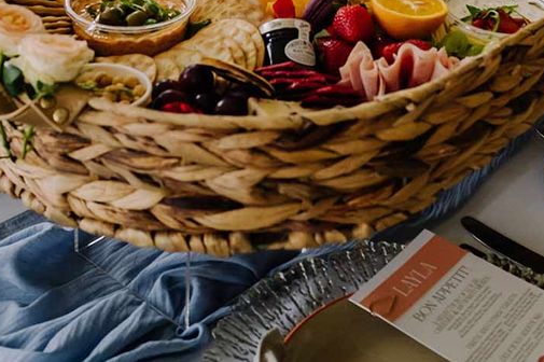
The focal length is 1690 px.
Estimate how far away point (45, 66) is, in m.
1.365
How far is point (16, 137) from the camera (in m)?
1.421
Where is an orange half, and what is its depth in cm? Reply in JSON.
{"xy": [407, 12], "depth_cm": 162.0}
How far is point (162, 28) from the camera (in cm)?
157.9
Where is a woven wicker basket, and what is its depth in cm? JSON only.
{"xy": [307, 148], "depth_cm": 135.6}
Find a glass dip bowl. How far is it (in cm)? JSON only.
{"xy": [127, 33], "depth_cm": 156.4}
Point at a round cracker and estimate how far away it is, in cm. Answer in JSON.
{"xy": [225, 1], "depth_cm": 168.4}
